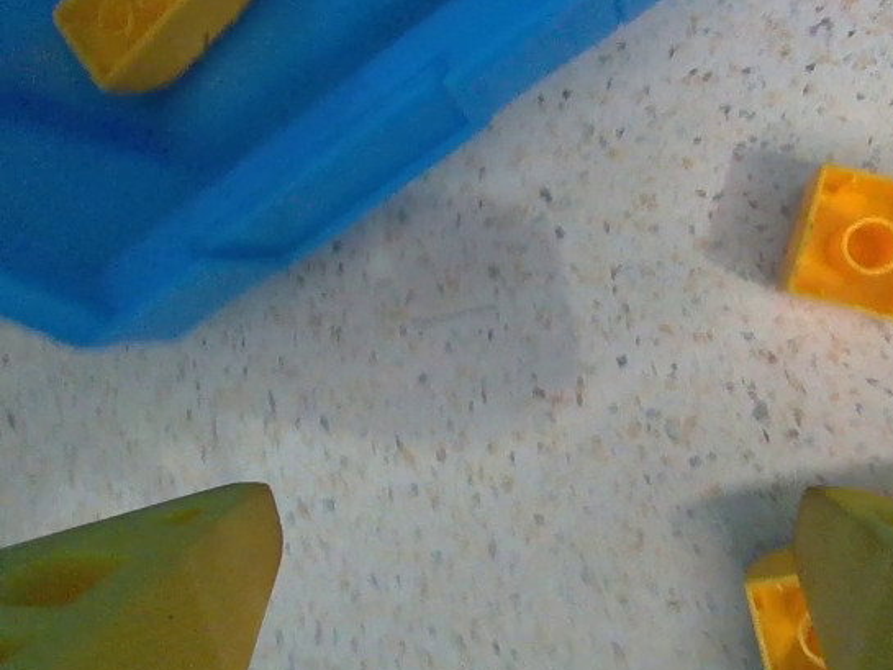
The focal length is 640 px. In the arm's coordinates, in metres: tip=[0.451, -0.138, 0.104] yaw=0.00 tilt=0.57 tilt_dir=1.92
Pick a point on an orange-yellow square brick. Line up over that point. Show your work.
Orange-yellow square brick: at (874, 243)
Going straight down, the gripper lands at: (603, 427)
Error right in the image ~ 0.066 m
Error up in the image ~ 0.048 m
Image right, in the arm's axes = (cos(yaw), sin(yaw)) = (cos(0.00), sin(0.00)) = (1.000, 0.000)
Image up, in the arm's axes = (-sin(yaw), cos(yaw)) = (0.000, 1.000)
Move = error right * image right + error up * image up = 0.066 * (1.000, 0.000) + 0.048 * (0.000, 1.000) = (0.066, 0.048) m
Target = tip + move = (0.451, -0.138) + (0.066, 0.048) = (0.517, -0.090) m
Distance to move = sqrt(0.066**2 + 0.048**2) = 0.082 m
Already lined up (within 0.02 m)? 0.082 >= 0.02, so no
